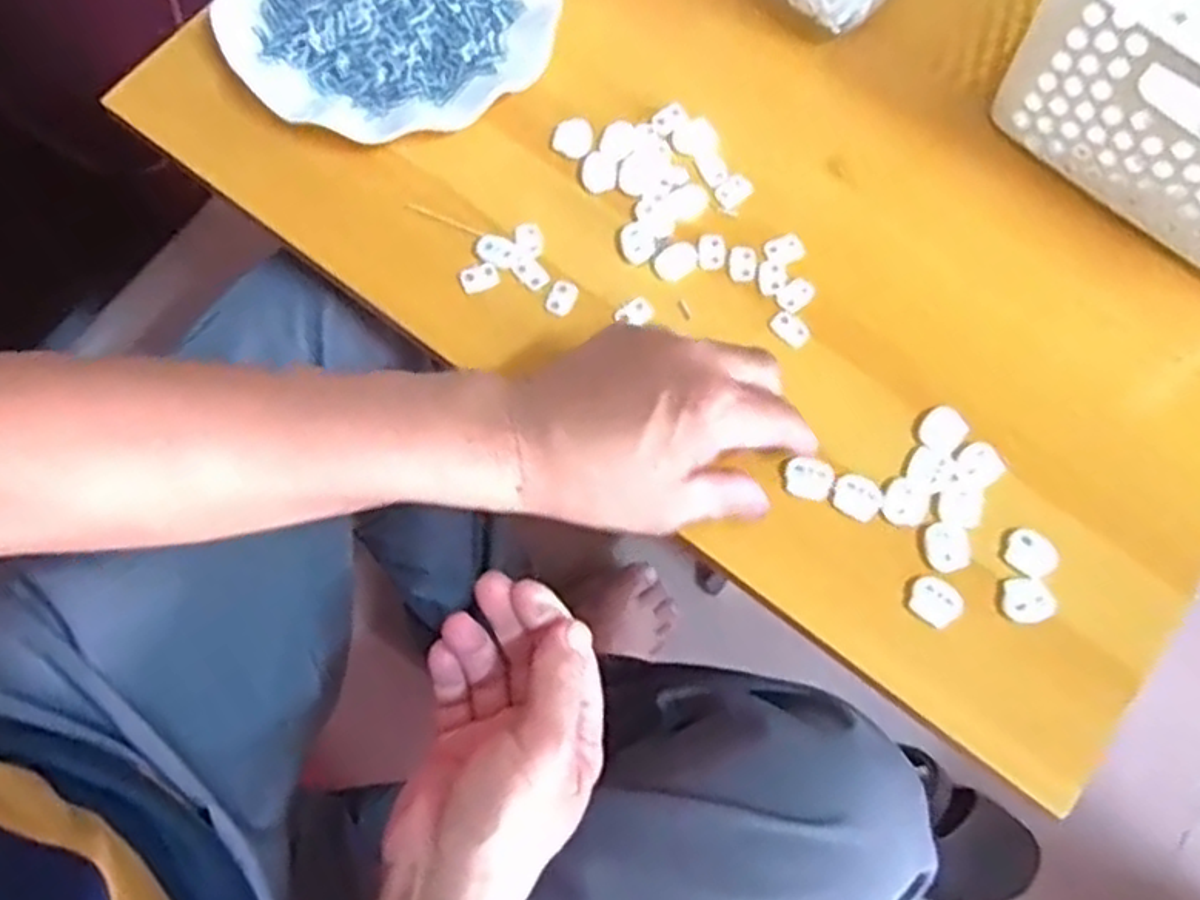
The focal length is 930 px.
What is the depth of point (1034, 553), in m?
0.424
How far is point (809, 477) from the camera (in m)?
0.434
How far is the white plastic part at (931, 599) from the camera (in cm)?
41.9
